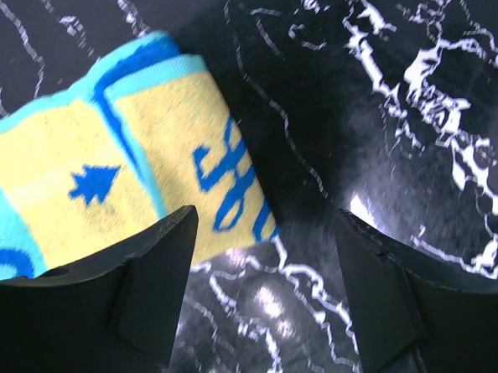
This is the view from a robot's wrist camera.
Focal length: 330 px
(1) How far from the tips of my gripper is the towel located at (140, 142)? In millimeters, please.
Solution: around 93 mm
